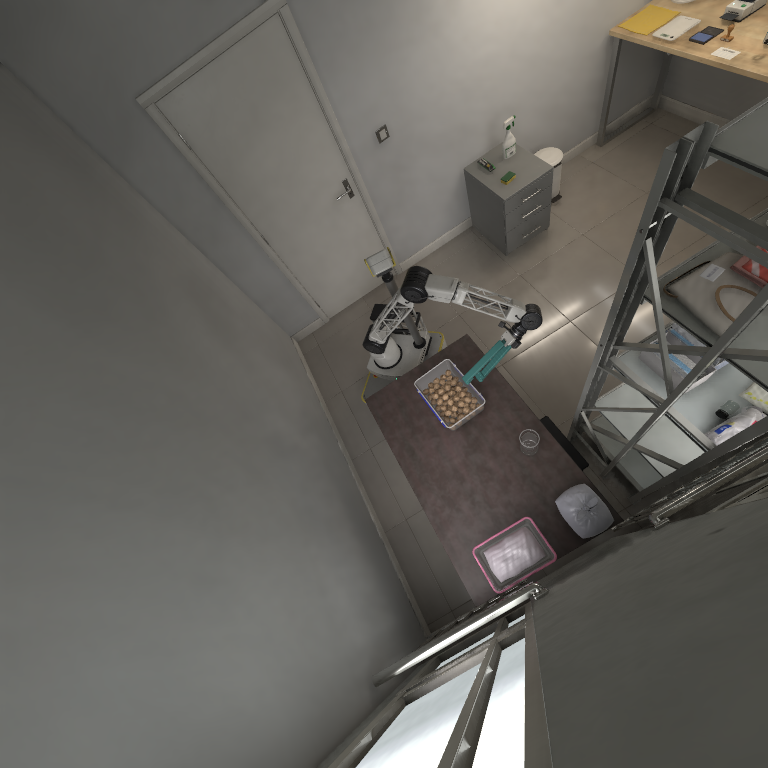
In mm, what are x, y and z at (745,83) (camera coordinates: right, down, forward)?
(2664, -2214, 2674)

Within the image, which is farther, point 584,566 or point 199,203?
point 199,203

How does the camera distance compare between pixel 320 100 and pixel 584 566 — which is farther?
pixel 320 100

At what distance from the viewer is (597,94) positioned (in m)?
3.013

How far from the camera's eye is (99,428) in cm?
93.9

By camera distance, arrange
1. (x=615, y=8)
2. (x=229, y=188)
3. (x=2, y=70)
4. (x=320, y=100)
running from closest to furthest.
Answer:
(x=2, y=70) < (x=320, y=100) < (x=229, y=188) < (x=615, y=8)

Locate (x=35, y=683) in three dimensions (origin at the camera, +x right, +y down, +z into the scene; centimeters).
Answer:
(-53.9, 46.4, 56.2)

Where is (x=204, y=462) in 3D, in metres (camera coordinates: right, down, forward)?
(-0.614, 0.268, 1.241)

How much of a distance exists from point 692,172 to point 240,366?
6.346ft

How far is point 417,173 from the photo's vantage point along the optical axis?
2.829 m

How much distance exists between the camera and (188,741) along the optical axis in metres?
0.705

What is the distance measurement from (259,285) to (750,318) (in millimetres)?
2897

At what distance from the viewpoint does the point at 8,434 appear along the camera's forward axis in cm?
73.5

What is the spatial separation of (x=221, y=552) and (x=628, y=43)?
427.9 cm

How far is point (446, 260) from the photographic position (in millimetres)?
3391

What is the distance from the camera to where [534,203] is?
9.266ft

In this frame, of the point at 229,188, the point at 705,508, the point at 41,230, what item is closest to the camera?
the point at 41,230

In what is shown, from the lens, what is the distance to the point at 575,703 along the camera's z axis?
352 millimetres

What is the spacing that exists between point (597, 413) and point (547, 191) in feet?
5.662

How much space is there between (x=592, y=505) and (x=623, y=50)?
3.519 metres

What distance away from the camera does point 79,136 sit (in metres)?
1.853

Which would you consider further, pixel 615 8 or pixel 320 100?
pixel 615 8

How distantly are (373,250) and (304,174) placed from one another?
88.7 centimetres
